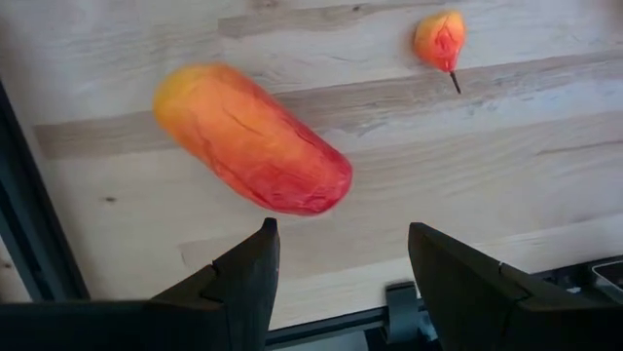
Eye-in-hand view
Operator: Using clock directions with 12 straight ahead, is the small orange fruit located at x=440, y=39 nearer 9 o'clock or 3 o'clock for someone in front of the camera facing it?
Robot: 9 o'clock
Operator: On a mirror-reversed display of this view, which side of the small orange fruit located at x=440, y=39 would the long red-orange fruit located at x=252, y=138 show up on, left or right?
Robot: right
